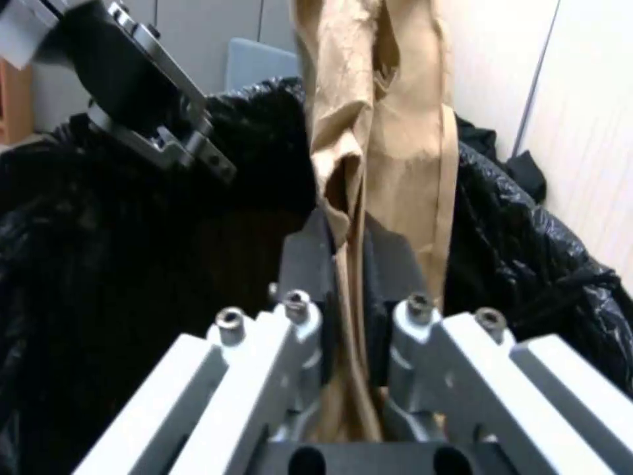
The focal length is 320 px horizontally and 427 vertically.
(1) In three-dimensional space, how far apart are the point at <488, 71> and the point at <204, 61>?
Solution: Best guess: 137.8cm.
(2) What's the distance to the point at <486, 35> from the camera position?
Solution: About 110.3cm from the camera.
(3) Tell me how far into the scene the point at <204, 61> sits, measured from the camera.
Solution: I'd say 172.5cm.
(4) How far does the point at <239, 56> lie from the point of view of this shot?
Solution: 169.0cm from the camera.
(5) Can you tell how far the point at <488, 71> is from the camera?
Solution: The camera is 109.1cm from the point at <488, 71>.
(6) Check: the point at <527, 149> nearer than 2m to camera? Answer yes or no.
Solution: yes
